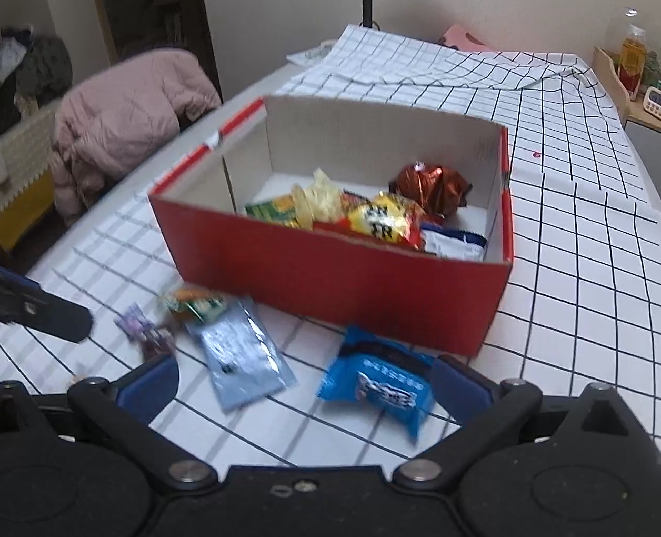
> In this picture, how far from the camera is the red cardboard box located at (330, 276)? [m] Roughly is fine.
Maybe 0.28 meters.
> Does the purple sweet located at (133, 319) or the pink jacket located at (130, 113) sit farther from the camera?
The pink jacket is deeper.
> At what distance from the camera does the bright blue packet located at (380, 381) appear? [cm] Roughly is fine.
26 centimeters or so.
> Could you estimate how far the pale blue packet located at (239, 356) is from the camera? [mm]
Looks like 295 millimeters.
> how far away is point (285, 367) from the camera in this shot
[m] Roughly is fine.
Its depth is about 0.30 meters.
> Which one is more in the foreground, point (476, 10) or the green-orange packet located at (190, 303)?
The green-orange packet located at (190, 303) is in front.
